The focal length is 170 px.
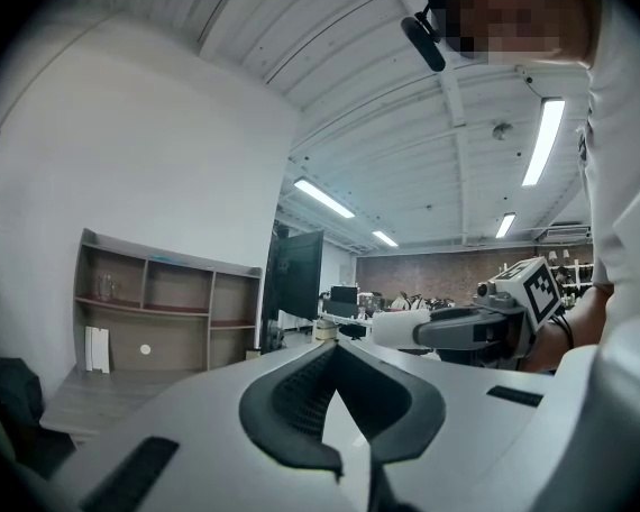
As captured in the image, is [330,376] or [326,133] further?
[326,133]

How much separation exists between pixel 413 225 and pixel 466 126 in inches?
116.15

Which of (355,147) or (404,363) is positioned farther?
(355,147)

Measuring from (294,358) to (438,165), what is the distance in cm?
267.4

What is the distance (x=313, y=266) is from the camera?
52.50 inches

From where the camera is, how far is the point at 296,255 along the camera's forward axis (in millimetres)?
1490

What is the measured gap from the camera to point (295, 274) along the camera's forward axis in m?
1.45

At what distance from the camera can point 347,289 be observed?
9.720 feet

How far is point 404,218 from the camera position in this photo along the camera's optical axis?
137.02 inches

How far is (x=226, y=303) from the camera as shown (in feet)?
2.96

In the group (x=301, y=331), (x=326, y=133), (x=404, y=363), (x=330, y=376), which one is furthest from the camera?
(x=301, y=331)

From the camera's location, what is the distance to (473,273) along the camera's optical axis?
357.8 centimetres

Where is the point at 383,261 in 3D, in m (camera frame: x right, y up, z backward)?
(2.046, -0.167, -5.210)

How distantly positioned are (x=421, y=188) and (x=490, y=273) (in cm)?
345.0

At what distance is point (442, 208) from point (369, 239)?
2.22 m

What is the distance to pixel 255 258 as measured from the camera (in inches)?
41.58

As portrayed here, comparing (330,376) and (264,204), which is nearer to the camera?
(330,376)

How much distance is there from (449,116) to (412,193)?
4.984 feet

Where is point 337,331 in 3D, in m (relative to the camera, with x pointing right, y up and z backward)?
(0.362, -1.650, -3.463)

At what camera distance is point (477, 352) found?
5.43 inches

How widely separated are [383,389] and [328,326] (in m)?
3.52

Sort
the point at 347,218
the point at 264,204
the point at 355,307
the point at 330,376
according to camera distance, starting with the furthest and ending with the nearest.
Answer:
the point at 347,218
the point at 355,307
the point at 264,204
the point at 330,376

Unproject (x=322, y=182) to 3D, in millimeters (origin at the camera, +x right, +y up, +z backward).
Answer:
(36, 1218, -2654)
